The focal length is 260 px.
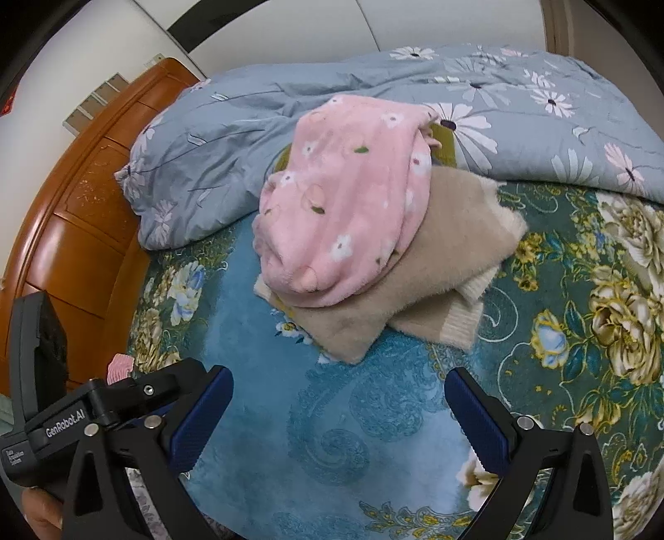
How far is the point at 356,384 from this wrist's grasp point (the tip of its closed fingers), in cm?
27.6

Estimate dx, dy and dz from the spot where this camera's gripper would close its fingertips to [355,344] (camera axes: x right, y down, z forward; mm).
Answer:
(26, 37, 230)

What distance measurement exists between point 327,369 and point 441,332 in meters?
0.192

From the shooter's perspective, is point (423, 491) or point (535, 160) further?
point (535, 160)

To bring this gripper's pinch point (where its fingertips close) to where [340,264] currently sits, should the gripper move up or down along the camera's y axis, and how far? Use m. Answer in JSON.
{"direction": "up", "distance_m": 0.071}

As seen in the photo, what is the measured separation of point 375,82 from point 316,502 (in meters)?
1.018

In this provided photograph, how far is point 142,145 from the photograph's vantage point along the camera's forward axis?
57.5cm

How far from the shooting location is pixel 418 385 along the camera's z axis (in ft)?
1.125

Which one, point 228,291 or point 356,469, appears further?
point 228,291

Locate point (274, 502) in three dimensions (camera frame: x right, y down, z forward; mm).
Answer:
(-113, 381, 341)

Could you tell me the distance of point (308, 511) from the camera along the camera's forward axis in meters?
0.315

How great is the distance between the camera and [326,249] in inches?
12.46

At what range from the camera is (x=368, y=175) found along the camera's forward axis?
0.288 meters

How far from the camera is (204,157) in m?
0.608

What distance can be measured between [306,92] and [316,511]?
1024 millimetres

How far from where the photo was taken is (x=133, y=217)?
2.398 ft

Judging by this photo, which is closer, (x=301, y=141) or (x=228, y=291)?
(x=301, y=141)

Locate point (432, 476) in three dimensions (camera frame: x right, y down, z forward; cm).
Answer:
(13.6, 26.2, 27.8)

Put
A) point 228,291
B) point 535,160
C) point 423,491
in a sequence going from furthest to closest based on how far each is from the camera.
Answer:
point 228,291 > point 535,160 > point 423,491

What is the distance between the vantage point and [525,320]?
12.05 inches

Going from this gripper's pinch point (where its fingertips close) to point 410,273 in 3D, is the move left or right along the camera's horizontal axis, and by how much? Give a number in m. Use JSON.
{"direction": "right", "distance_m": 0.091}

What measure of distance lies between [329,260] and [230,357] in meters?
0.338

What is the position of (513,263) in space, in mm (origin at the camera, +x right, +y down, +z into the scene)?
(283, -46, 340)

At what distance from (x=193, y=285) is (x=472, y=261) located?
2.224ft

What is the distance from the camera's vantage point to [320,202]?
322mm

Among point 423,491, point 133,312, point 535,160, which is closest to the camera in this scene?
point 423,491

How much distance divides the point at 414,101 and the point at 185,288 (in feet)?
2.572
